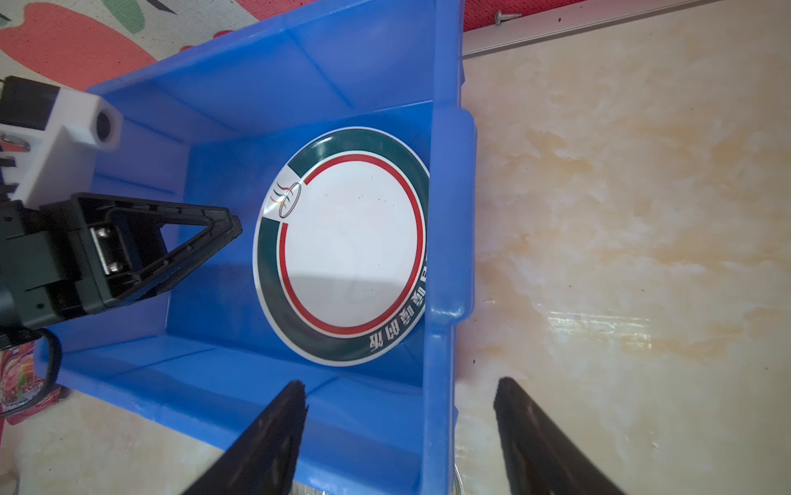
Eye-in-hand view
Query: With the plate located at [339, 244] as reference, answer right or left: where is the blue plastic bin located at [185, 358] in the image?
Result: Left.
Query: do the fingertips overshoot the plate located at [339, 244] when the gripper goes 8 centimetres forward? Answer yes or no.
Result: No.
